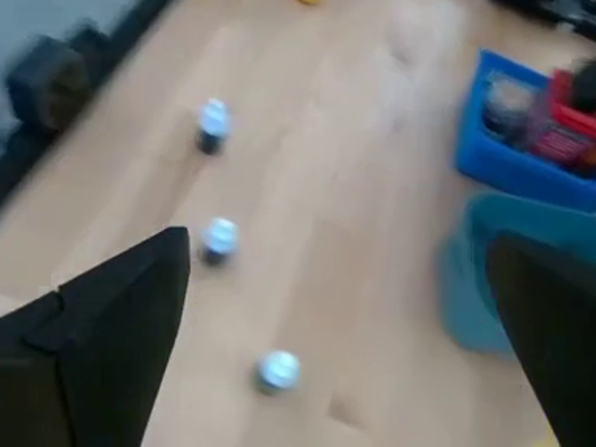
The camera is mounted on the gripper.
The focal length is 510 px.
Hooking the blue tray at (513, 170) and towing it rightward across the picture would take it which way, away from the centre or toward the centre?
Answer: Away from the centre.
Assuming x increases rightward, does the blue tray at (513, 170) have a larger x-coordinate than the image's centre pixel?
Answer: Yes.
